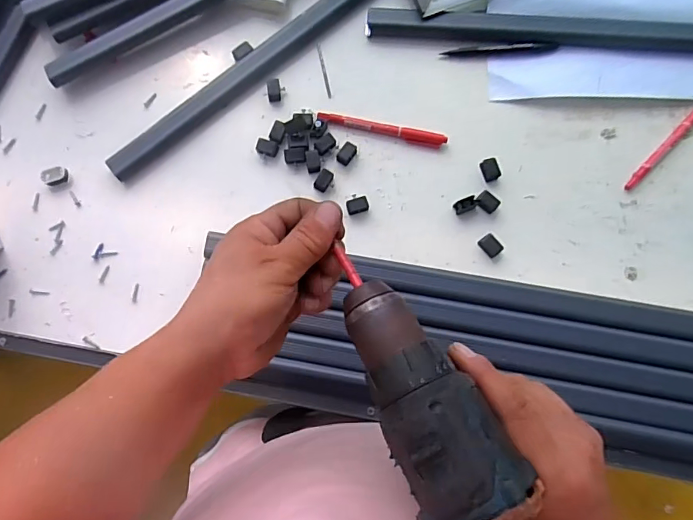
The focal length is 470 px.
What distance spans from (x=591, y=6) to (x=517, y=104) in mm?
132

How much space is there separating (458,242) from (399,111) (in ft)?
0.513

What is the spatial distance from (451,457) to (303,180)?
341 mm

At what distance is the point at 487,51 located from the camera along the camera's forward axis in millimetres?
527

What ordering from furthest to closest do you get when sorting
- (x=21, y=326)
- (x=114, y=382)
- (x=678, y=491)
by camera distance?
1. (x=678, y=491)
2. (x=21, y=326)
3. (x=114, y=382)

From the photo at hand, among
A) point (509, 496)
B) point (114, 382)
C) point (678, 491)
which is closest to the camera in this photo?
point (509, 496)

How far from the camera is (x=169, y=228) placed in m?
0.496

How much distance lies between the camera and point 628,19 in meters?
0.529

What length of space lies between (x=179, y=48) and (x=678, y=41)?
539 millimetres

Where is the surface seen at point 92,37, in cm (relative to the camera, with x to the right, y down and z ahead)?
(-28.6, -25.0, 51.0)

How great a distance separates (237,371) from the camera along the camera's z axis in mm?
297

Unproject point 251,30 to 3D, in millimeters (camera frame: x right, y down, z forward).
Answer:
(-108, -259, 527)

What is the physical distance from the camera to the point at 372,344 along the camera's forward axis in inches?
10.49

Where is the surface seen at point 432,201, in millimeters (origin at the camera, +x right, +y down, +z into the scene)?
(88, -62, 507)

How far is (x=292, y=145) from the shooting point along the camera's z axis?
503 mm

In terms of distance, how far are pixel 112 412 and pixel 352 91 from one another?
40.2 centimetres

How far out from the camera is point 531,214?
1.662 feet

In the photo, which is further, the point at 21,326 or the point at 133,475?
the point at 21,326

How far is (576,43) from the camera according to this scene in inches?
21.15

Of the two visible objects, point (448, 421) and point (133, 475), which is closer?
point (448, 421)

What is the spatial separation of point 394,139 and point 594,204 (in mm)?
217

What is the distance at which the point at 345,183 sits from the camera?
1.657 feet

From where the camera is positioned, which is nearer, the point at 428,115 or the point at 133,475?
the point at 133,475
